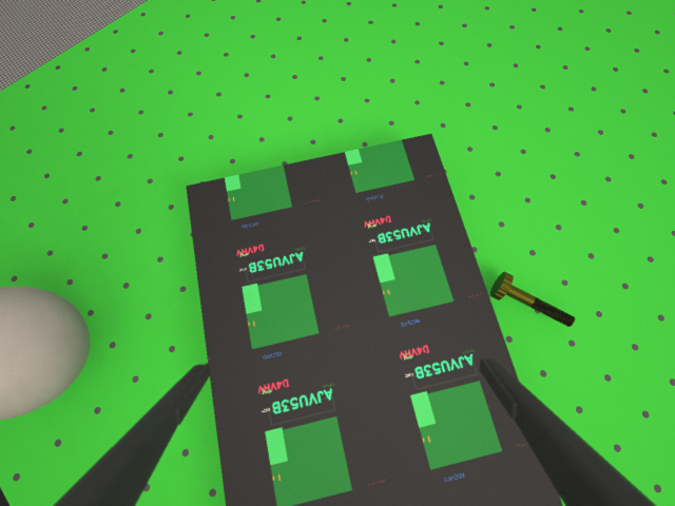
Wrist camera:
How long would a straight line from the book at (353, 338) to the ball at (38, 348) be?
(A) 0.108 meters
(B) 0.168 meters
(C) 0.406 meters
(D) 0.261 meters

B

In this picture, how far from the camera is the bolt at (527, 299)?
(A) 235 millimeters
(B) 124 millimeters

A

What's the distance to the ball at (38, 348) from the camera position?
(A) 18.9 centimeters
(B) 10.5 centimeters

A

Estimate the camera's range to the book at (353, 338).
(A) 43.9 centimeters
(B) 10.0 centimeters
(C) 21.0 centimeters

C

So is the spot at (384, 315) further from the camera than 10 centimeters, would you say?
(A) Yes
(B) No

A

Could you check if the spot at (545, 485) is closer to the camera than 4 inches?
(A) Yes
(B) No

B

